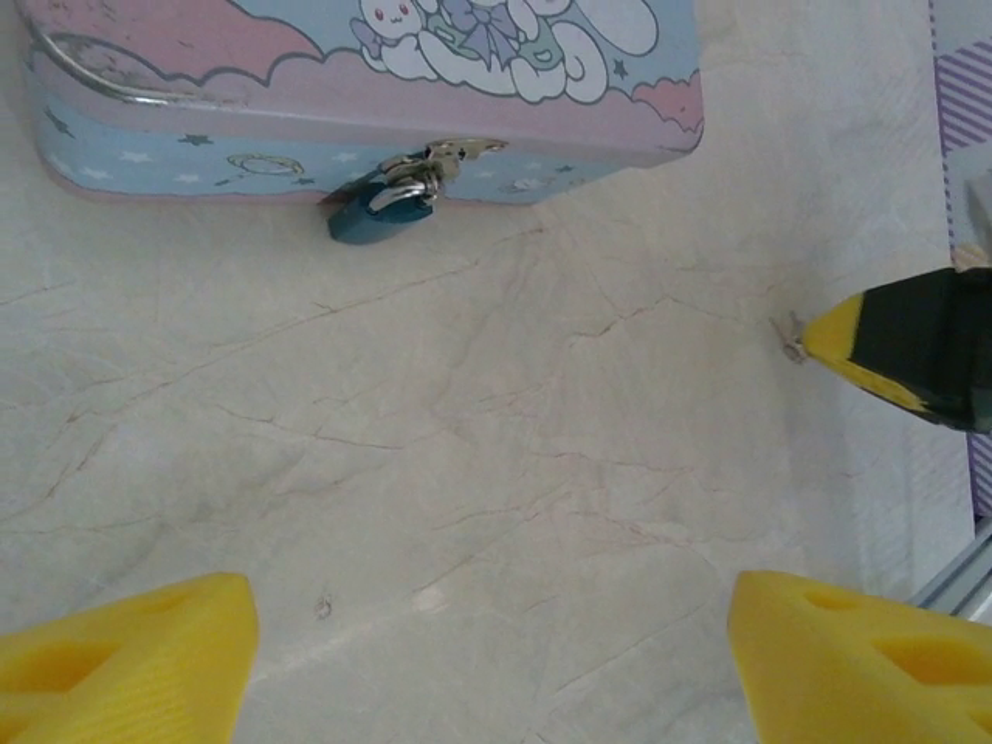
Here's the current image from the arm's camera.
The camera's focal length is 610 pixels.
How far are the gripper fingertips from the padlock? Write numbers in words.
Five inches.
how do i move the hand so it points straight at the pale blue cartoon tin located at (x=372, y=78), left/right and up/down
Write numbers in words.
One inch left, three inches up.
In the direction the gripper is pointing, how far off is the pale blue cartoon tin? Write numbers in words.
Three inches.
